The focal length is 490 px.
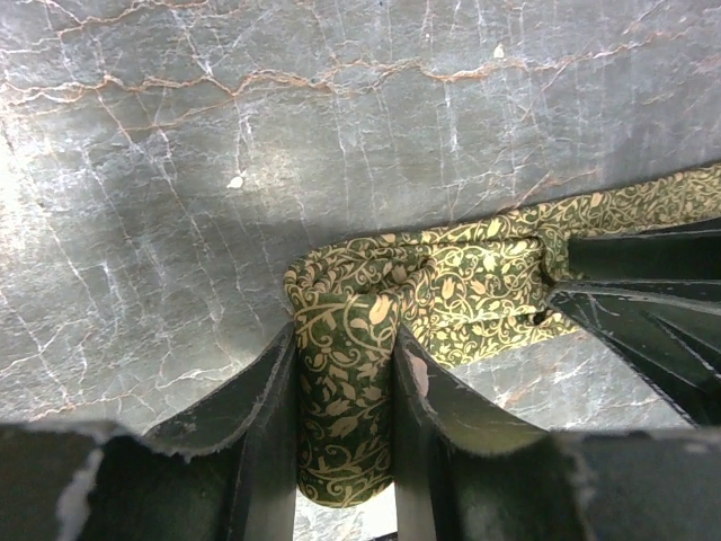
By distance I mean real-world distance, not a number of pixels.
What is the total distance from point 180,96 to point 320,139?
0.144 feet

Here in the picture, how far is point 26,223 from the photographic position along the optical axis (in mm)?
127

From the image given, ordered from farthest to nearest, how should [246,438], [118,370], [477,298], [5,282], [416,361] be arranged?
[477,298] > [118,370] > [5,282] > [416,361] > [246,438]

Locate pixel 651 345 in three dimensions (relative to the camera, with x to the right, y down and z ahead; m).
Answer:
(0.110, 0.028, 0.185)

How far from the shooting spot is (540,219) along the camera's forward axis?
0.20 metres

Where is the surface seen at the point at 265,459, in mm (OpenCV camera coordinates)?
(-14, 27, 70)

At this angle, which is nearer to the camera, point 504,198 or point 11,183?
point 11,183

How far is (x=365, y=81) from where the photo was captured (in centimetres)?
15.8

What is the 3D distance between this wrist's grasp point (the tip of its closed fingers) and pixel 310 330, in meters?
0.04

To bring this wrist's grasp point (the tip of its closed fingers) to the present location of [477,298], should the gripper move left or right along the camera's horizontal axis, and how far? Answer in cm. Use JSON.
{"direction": "right", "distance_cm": 5.1}

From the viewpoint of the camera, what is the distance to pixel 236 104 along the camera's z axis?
0.465 ft

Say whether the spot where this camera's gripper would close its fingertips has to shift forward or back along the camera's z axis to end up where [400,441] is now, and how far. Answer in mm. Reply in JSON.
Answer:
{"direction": "back", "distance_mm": 50}

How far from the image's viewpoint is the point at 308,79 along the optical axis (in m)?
0.15

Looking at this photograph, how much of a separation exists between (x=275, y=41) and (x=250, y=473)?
124mm

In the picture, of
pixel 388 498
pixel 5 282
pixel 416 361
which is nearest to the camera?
pixel 416 361

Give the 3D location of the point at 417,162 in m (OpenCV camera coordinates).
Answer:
(0.020, -0.039, 0.175)

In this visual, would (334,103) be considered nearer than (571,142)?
Yes

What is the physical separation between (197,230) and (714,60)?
0.818ft

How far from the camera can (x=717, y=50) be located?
23.0 centimetres

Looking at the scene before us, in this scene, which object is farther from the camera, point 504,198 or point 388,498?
point 388,498

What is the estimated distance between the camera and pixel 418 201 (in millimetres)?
180

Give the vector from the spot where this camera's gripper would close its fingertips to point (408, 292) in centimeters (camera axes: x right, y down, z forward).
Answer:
(2.1, -1.1, 1.9)

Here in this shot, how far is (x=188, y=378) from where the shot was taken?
0.16 meters

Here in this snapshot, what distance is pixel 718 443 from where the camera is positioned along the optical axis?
3.4 cm

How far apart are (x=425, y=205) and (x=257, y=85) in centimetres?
7.4

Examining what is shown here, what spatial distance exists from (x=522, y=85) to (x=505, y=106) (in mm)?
11

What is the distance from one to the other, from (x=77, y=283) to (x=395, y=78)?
0.385 ft
